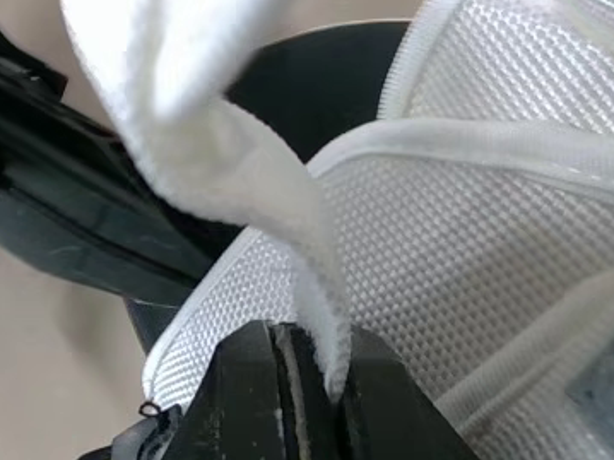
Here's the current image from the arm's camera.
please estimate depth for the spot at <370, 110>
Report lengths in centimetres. around 14 cm
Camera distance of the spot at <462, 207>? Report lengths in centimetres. around 10 cm
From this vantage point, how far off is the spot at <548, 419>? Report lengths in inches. around 3 in
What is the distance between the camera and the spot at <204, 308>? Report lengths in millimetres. around 116 mm
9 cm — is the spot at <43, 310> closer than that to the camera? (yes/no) no
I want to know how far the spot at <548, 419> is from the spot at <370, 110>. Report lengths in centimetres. around 7 cm
